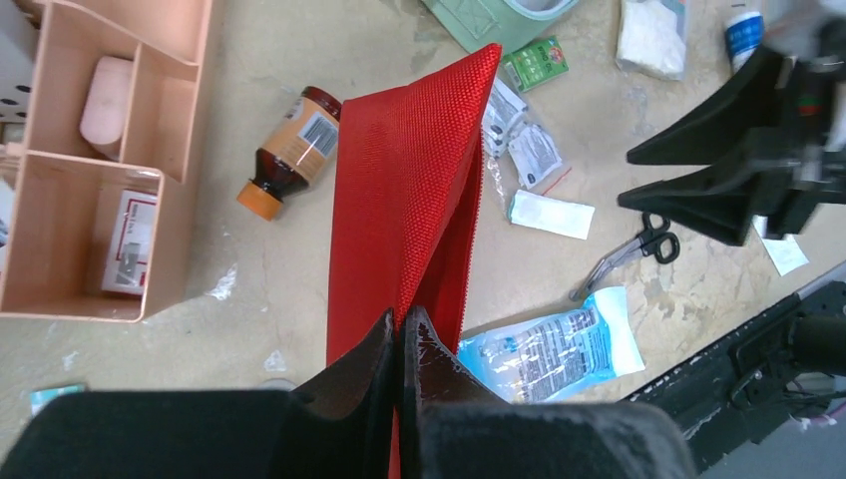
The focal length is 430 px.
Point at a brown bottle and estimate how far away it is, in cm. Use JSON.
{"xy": [297, 150], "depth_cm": 29.6}
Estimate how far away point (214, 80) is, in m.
0.321
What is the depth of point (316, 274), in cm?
34.1
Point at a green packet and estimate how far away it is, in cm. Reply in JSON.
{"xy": [536, 64], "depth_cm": 38.3}
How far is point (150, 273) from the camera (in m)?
0.229
